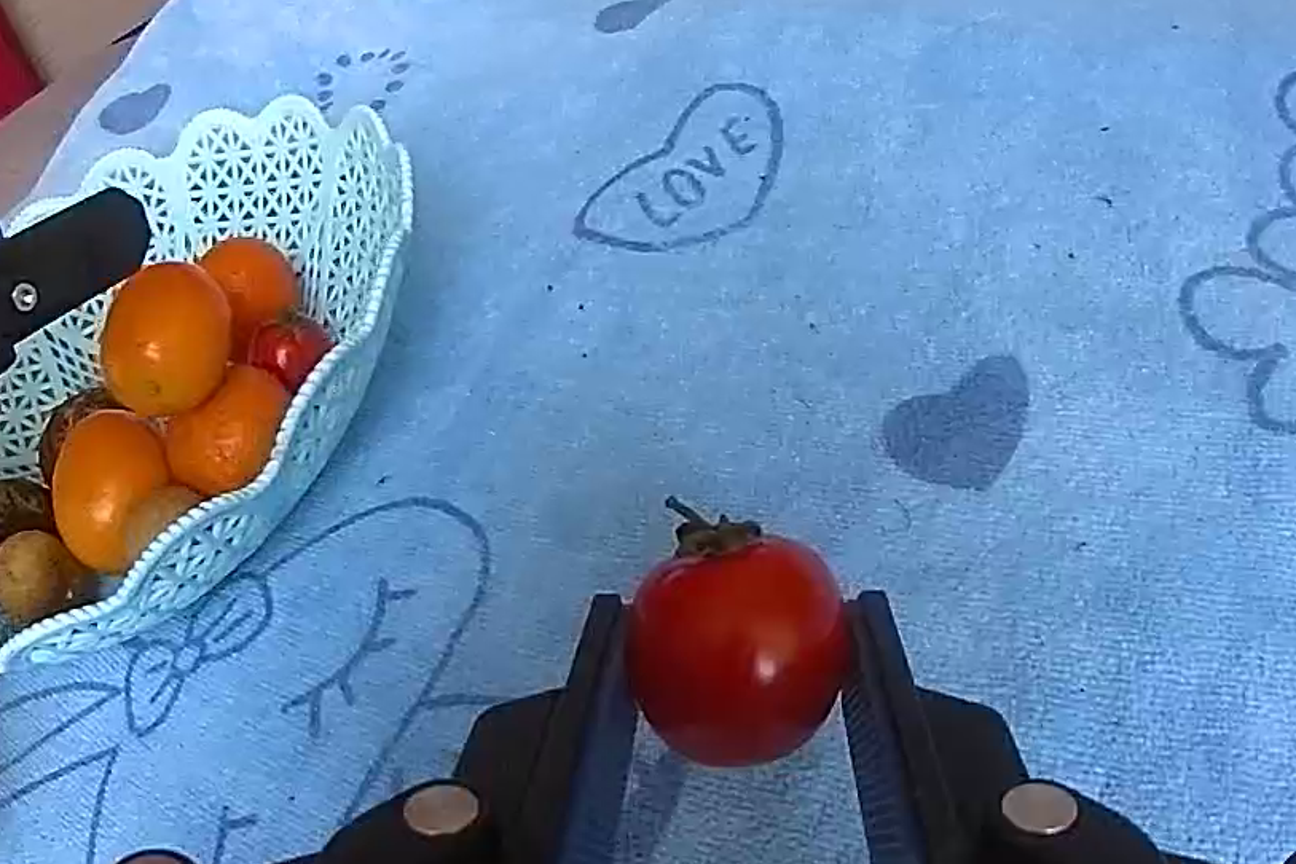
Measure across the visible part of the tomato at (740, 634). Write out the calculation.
Actual span ~ 2.9 cm
Edge pixels: (690, 759), (780, 537)
Span in the image = sqrt((780 - 690)**2 + (759 - 537)**2) = 240 px
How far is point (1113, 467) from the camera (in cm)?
19.3
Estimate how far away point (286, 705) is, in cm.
19.2
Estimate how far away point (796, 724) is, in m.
0.109
